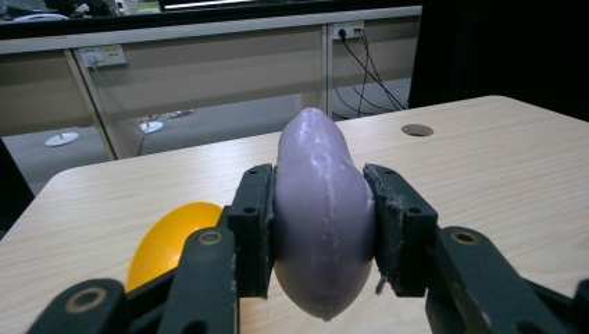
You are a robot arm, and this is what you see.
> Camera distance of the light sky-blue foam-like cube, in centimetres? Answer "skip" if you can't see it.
skip
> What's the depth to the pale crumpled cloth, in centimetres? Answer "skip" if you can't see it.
skip
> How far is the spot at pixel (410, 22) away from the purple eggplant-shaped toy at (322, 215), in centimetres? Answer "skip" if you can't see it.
204.3
